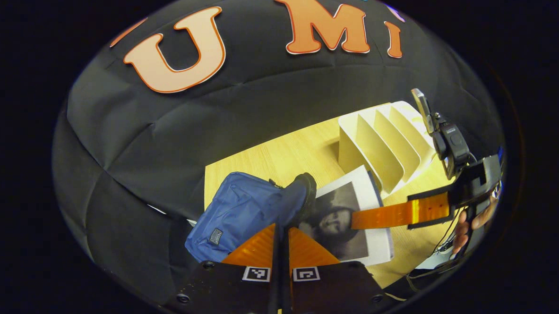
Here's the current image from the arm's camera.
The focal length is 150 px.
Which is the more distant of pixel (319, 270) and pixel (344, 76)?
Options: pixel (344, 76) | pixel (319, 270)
pixel (344, 76)
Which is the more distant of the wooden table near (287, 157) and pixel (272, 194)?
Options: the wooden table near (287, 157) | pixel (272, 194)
the wooden table near (287, 157)
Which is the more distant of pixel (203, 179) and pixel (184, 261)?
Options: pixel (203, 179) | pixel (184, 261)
pixel (203, 179)
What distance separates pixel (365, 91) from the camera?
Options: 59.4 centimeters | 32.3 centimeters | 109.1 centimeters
59.4 centimeters
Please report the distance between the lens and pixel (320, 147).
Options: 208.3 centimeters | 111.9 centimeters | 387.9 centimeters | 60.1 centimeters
60.1 centimeters
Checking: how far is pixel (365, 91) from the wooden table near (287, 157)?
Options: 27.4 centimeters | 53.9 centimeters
53.9 centimeters
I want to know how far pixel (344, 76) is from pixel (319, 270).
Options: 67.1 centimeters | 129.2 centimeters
67.1 centimeters
